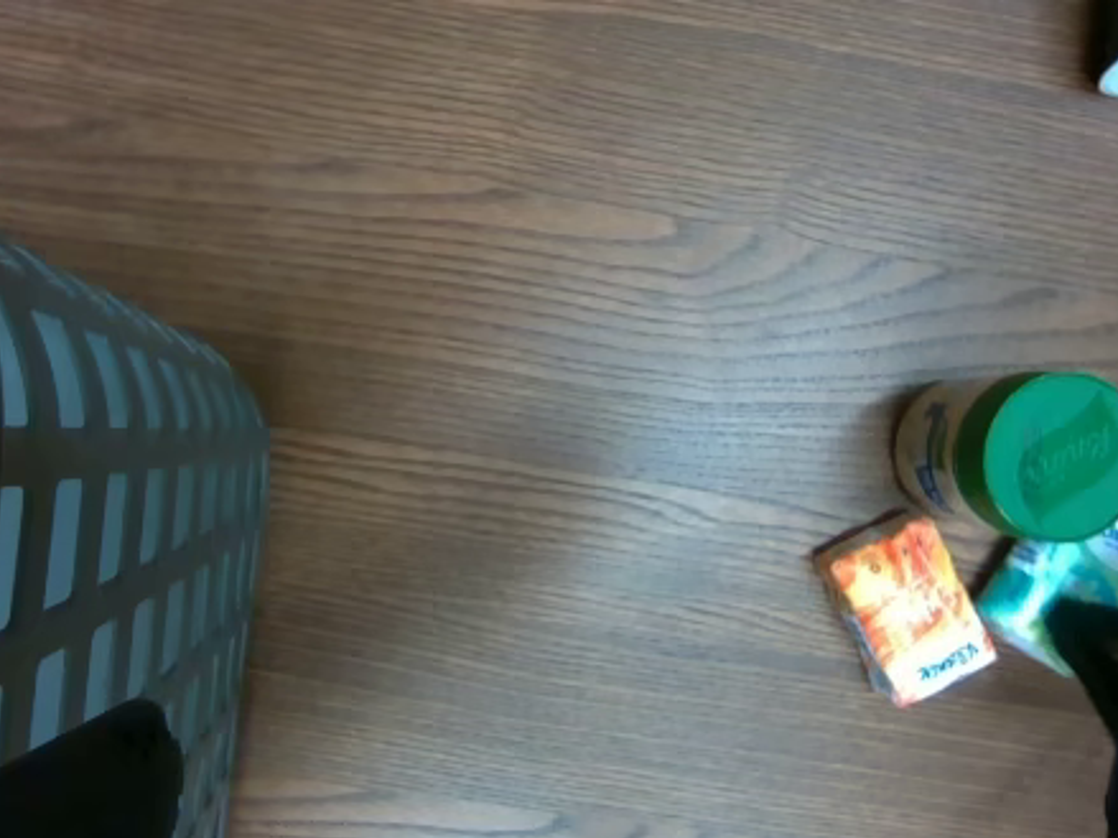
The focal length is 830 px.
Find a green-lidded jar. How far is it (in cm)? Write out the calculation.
Pixel: (1022, 447)
Opposite edges: (1021, 375), (1021, 536)
Apparent size = 536 - 375 = 161 px
Actual size ≈ 6.0 cm
Depth = focal length · actual size / apparent size = 830 · 6.0 / 161 = 30.9 cm
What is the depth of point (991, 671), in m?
0.401
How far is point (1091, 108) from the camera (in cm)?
38.9
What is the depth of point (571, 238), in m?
0.379
